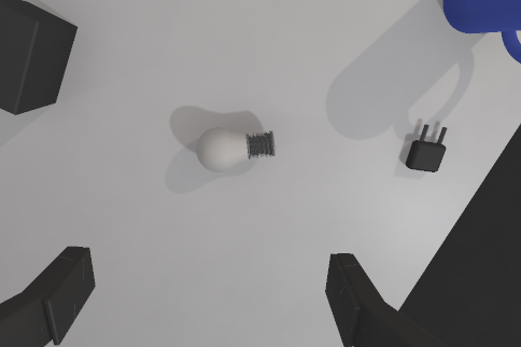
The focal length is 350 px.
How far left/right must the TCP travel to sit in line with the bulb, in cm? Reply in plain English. 0.4 centimetres to the right or so.
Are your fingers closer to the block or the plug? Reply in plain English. The block is closer.
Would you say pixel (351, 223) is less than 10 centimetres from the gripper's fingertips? nope
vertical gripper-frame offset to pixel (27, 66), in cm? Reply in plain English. Pixel (27, 66) is 6.9 centimetres up.
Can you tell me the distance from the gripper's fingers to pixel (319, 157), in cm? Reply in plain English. Around 25.6 centimetres to pixel (319, 157).
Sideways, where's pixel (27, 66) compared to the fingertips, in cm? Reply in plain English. About 15.1 centimetres to the left, I think.
